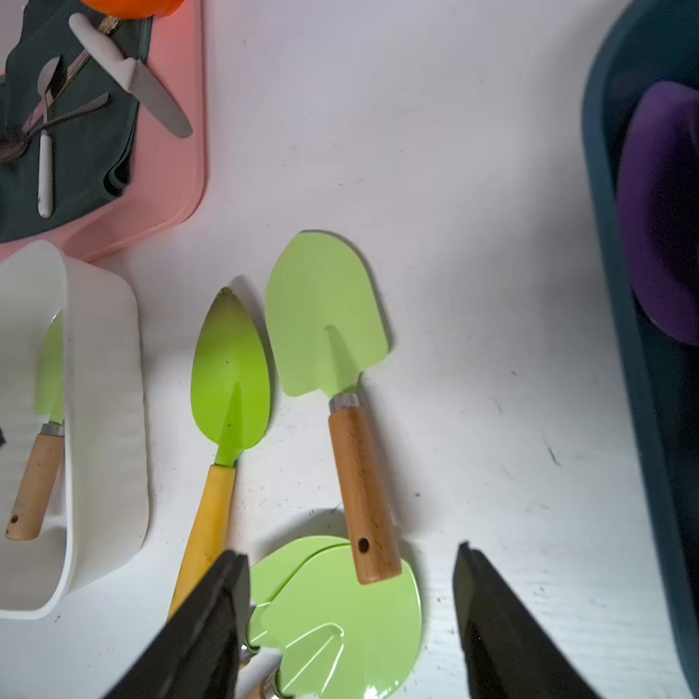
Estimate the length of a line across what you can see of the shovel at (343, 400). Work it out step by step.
Physical size ≈ 19.3 cm
Opposite edges: (302, 233), (388, 578)
Size in pixels = √((388 − 302)² + (578 − 233)²) = 356 px
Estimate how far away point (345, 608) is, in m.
0.218
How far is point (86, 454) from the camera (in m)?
0.253
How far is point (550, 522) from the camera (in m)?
0.184
